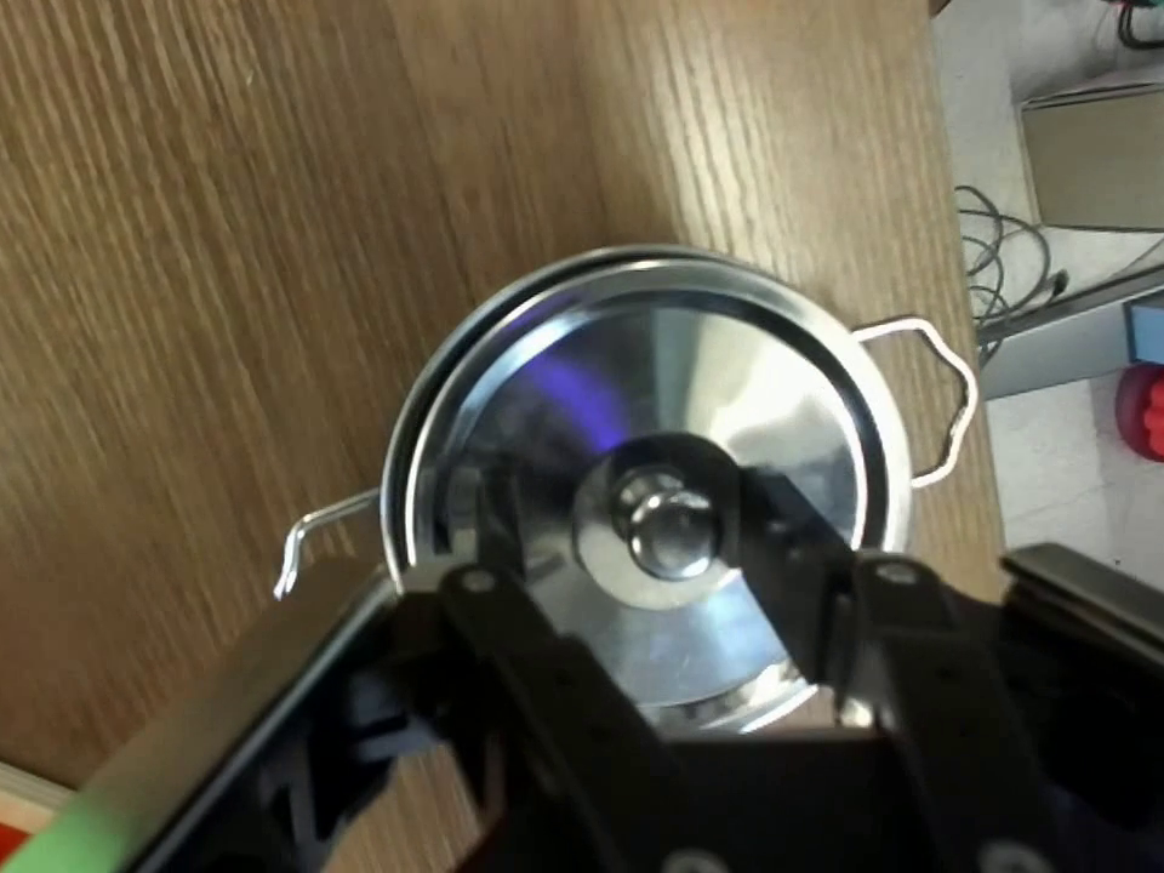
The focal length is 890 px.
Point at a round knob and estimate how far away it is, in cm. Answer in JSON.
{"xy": [669, 525], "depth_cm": 16.1}
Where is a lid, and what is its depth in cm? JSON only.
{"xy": [643, 361], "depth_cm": 16.9}
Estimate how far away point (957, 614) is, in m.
0.121
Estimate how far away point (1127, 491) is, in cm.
106.2
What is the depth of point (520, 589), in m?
0.126
